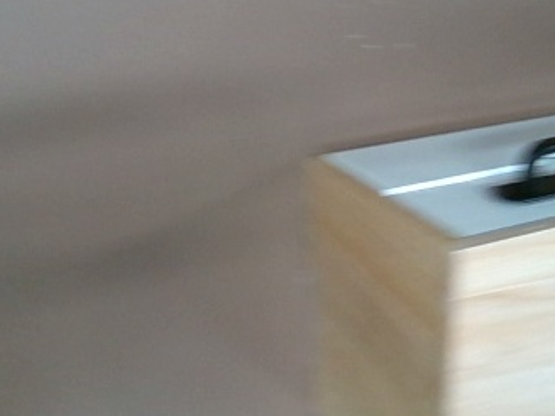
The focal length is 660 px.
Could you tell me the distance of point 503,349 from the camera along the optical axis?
16.35 inches

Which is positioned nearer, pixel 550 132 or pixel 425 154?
pixel 425 154

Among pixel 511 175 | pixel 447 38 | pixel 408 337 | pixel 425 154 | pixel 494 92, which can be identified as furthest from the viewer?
pixel 494 92

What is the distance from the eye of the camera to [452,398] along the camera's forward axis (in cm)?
41.3

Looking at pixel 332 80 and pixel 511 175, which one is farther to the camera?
pixel 332 80

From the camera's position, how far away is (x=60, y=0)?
43.2 centimetres

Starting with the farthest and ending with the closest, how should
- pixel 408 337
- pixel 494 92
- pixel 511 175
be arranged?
1. pixel 494 92
2. pixel 511 175
3. pixel 408 337

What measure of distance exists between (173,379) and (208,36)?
0.292 m

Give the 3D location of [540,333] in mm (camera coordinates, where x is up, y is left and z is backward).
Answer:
(-80, -166, -424)

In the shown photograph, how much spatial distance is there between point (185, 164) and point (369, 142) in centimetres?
16.2

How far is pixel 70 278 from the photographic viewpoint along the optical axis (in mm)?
500

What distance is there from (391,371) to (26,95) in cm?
32.3

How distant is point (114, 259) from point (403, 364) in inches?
9.10

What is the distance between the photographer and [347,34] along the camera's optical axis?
524 millimetres

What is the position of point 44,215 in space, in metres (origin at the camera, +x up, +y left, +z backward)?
(-0.006, 0.172, -0.476)

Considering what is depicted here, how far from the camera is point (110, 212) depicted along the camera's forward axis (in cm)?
49.5

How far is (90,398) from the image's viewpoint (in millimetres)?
541

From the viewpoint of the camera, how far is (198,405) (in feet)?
1.923

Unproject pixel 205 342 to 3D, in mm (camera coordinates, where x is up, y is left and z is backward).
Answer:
(-117, 63, -568)

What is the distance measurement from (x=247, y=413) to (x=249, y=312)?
0.352ft

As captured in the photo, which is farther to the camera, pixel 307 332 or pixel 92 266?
pixel 307 332

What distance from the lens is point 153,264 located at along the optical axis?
1.718ft

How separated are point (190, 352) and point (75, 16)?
0.958 ft
